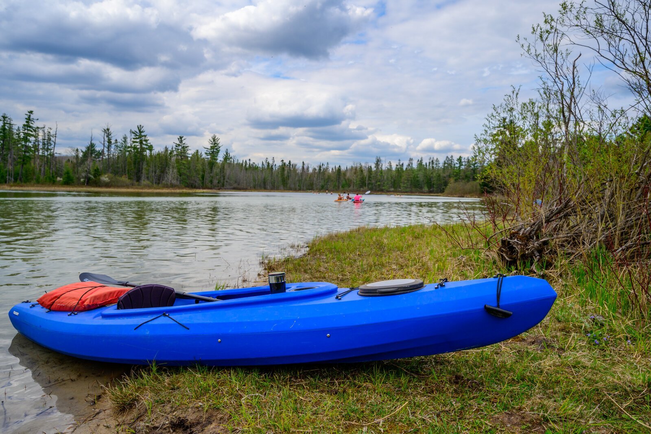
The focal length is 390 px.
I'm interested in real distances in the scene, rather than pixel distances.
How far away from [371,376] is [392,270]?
4327mm

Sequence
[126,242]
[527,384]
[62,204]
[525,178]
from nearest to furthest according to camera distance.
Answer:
[527,384] → [525,178] → [126,242] → [62,204]

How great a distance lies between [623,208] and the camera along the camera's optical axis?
483 centimetres

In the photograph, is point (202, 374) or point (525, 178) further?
point (525, 178)

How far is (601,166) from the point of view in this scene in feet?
16.2

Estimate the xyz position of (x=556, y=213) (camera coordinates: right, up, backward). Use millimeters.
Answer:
(3305, 52, -5512)

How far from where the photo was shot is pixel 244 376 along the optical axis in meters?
3.39

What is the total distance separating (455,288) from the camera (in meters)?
3.22

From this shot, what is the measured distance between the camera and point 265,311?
11.4 feet

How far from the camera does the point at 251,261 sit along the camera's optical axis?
9180mm

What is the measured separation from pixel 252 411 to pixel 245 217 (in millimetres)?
18257

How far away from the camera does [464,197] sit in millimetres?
68125

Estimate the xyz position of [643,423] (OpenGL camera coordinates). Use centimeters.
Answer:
(204, -132, -247)

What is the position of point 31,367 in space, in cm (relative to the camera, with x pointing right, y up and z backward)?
(-315, -162, -413)

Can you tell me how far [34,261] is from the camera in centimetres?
866

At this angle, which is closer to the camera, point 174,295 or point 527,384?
point 527,384

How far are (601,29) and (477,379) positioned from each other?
15.2ft

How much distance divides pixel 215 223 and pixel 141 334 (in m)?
14.1

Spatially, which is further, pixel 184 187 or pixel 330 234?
pixel 184 187

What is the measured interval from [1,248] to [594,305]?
12.5 metres

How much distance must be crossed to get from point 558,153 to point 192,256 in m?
8.23

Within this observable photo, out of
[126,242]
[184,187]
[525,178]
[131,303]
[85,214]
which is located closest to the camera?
[131,303]

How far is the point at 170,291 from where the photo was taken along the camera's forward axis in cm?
430
